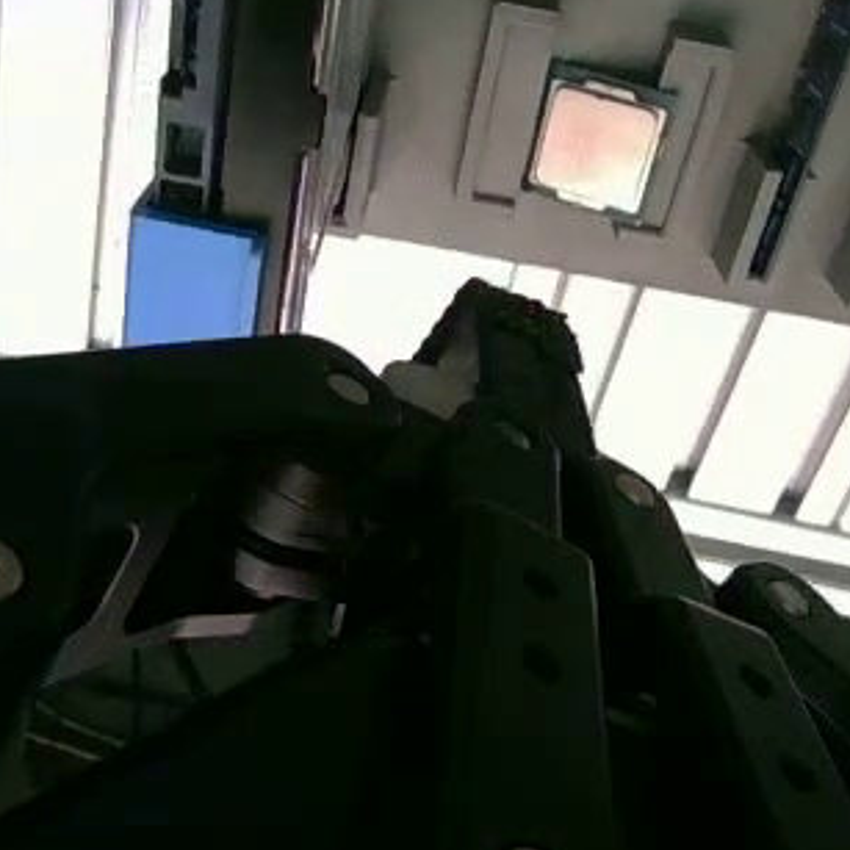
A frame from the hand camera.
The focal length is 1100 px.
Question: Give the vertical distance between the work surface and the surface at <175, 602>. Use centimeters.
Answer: ~23.4 cm

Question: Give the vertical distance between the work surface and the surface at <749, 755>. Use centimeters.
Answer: ~25.6 cm

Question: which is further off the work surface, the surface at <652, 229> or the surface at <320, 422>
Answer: the surface at <320, 422>

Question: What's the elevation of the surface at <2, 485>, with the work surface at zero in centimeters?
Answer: ~25.0 cm

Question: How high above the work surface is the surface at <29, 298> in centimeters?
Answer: ~0.0 cm

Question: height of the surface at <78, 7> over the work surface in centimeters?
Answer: ~0.0 cm

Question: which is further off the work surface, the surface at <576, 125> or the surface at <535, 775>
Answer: the surface at <535, 775>

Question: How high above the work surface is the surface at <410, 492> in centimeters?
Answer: ~22.3 cm

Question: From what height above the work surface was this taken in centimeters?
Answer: ~31.4 cm

